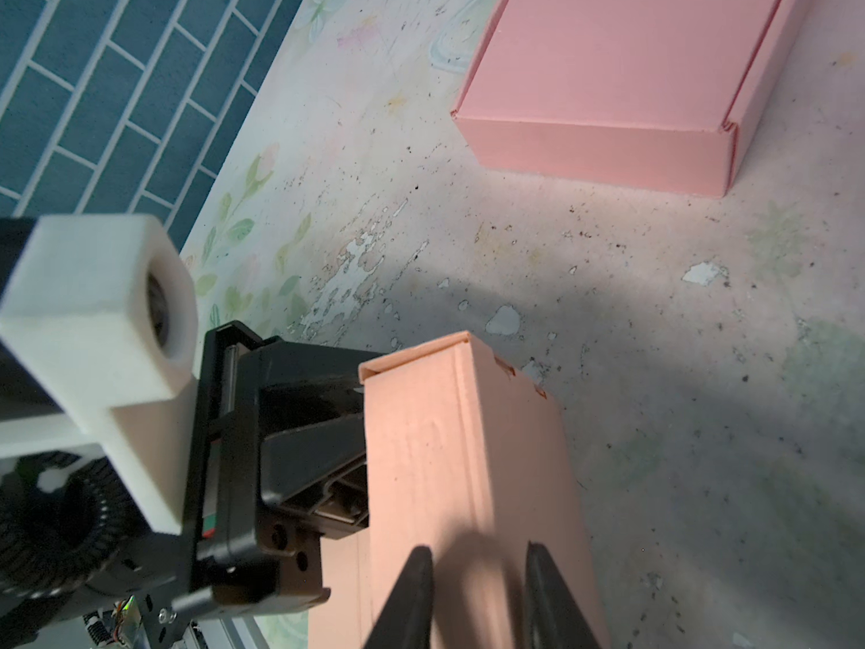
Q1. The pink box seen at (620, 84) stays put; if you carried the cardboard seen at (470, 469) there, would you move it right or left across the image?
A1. right

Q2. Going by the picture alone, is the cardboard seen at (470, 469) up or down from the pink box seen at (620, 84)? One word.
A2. down

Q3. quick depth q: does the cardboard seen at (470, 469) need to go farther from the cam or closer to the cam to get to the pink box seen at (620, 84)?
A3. farther

